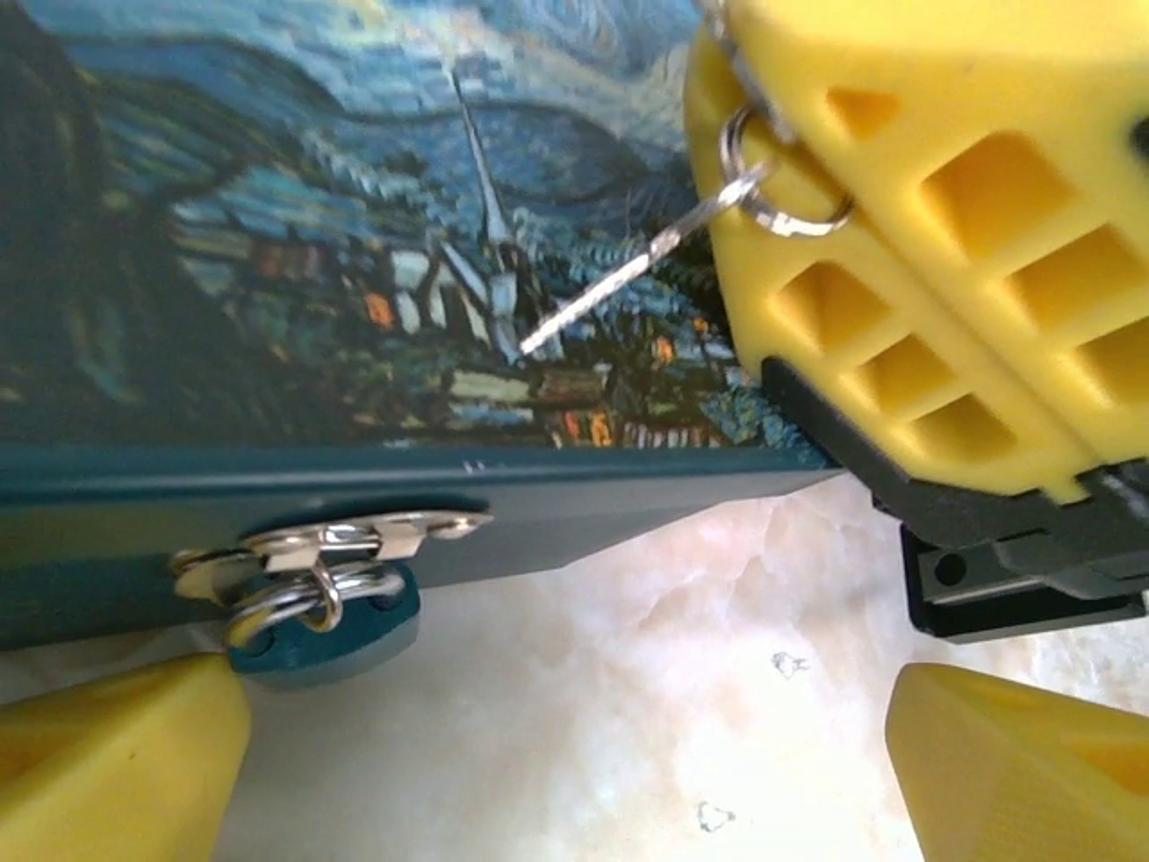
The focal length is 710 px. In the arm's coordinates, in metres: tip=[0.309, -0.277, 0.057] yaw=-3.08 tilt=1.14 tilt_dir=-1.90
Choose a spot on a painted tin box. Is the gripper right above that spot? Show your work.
Painted tin box: at (324, 272)
Spot straight below the gripper: (408, 731)
Gap right in the image ≈ -0.052 m
Gap up in the image ≈ 0.024 m
Image right, in the arm's axes = (cos(yaw), sin(yaw)) = (cos(-3.08), sin(-3.08)) = (-0.998, -0.062)
Image up, in the arm's axes = (-sin(yaw), cos(yaw)) = (0.062, -0.998)
Move = gap right × image right + gap up × image up = -0.052 × (-0.998, -0.062) + 0.024 × (0.062, -0.998) = (0.053, -0.021) m
New position = tip + move = (0.309, -0.277) + (0.053, -0.021) = (0.362, -0.298) m
Length of the move = √(0.053² + (-0.021)²) = 0.057 m
Lined up (within 0.02 m)? 0.057 ≥ 0.02, so no
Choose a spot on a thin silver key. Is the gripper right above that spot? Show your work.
Thin silver key: at (618, 281)
Spot straight below the gripper: (408, 731)
Gap right in the image ≈ -0.022 m, after correcting for the viewing angle (in raw pixels, the point is right of the landing spot)
Gap up in the image ≈ 0.036 m
Image right, in the arm's axes = (cos(yaw), sin(yaw)) = (cos(-3.08), sin(-3.08)) = (-0.998, -0.062)
Image up, in the arm's axes = (-sin(yaw), cos(yaw)) = (0.062, -0.998)
Move = gap right × image right + gap up × image up = -0.022 × (-0.998, -0.062) + 0.036 × (0.062, -0.998) = (0.024, -0.035) m
New position = tip + move = (0.309, -0.277) + (0.024, -0.035) = (0.333, -0.312) m
Length of the move = √(0.024² + (-0.035)²) = 0.042 m
Lined up (within 0.02 m)? 0.042 ≥ 0.02, so no
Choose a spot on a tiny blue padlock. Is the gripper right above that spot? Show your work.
Tiny blue padlock: at (333, 638)
Spot straight below the gripper: (408, 731)
Gap right in the image ≈ -0.030 m
Gap up in the image ≈ 0.005 m
Image right, in the arm's axes = (cos(yaw), sin(yaw)) = (cos(-3.08), sin(-3.08)) = (-0.998, -0.062)
Image up, in the arm's axes = (-sin(yaw), cos(yaw)) = (0.062, -0.998)
Move = gap right × image right + gap up × image up = -0.030 × (-0.998, -0.062) + 0.005 × (0.062, -0.998) = (0.030, -0.003) m
New position = tip + move = (0.309, -0.277) + (0.030, -0.003) = (0.339, -0.280) m
Length of the move = √(0.030² + (-0.003)²) = 0.030 m
Lined up (within 0.02 m)? 0.030 ≥ 0.02, so no
